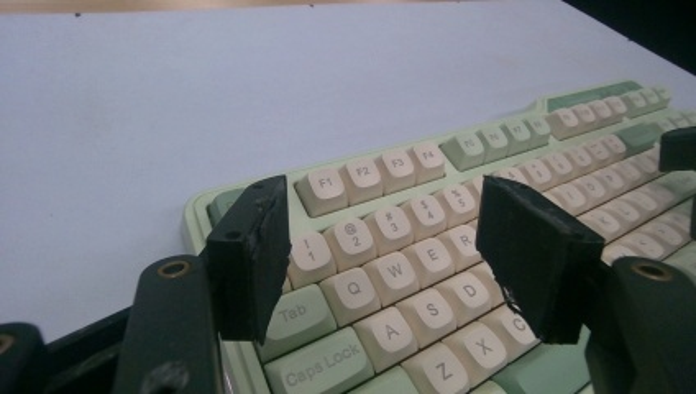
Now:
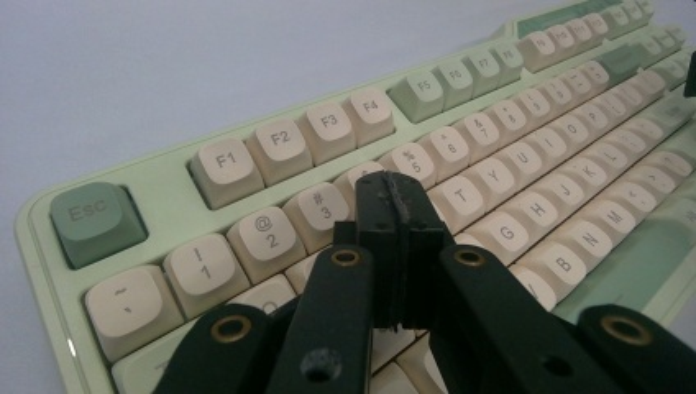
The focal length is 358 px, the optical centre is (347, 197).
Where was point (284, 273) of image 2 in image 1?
[362, 266]
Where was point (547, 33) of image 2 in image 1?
[572, 110]
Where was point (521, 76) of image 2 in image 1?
[548, 142]
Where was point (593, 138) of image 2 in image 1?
[610, 196]
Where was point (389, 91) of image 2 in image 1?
[441, 145]
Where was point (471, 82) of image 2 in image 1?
[507, 144]
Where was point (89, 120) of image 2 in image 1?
[211, 150]
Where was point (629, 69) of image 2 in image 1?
[645, 143]
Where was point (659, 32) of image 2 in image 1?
[674, 114]
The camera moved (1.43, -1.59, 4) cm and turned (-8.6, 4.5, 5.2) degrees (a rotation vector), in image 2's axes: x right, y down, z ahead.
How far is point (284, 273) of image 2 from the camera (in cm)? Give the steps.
Match in image 1: (362, 266)
Lens distortion: small
Without the rotation = (362, 266) rotated by (8.6, -4.5, -5.2) degrees = (338, 211)
Disparity in y = 211 - 273 = -62 px
Pixels from centre = 211 - 197 = 14 px
Depth = (focal length × move down - pixels from centre × move ahead) / disparity = (358 × (-1.59) - 14 × 4) / (-62) = (-569.22 - 56) / (-62) = -625.22 / (-62) = 10.1 cm
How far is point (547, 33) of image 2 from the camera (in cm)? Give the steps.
Match in image 1: (572, 110)
Lens distortion: small
Without the rotation = (572, 110) rotated by (8.6, -4.5, -5.2) degrees = (534, 37)
Disparity in x = 534 - 547 = -13 px
Pixels from centre = 534 - 347 = 187 px
Depth = (focal length × move right - pixels from centre × move ahead) / disparity = (358 × 1.43 - 187 × 4) / (-13) = (511.94 - 748) / (-13) = -236.06 / (-13) = 18.2 cm
